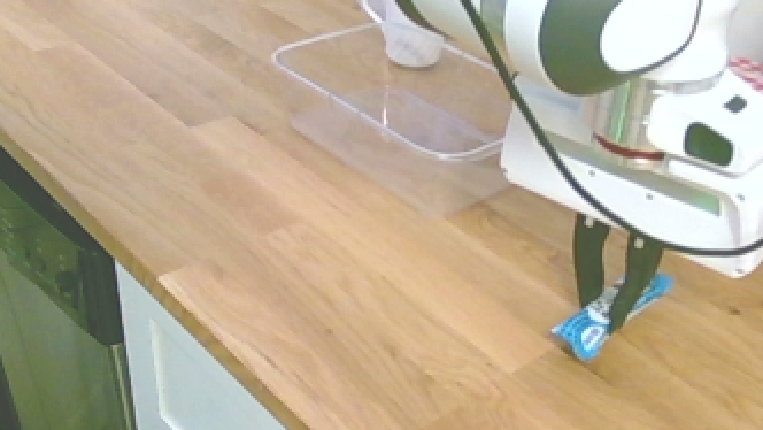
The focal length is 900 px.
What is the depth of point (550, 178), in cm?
64.3
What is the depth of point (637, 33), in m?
0.458
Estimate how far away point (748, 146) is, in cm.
52.2
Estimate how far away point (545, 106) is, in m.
0.618
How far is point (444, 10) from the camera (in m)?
0.507
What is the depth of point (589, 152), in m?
0.614
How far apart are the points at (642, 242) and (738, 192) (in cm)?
9.4
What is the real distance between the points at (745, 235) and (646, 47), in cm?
15.4
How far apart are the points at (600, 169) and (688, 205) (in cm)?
6.5
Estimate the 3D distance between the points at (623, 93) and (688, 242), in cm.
11.4
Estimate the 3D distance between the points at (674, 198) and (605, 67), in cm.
15.4
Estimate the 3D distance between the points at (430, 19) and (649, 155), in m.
0.164
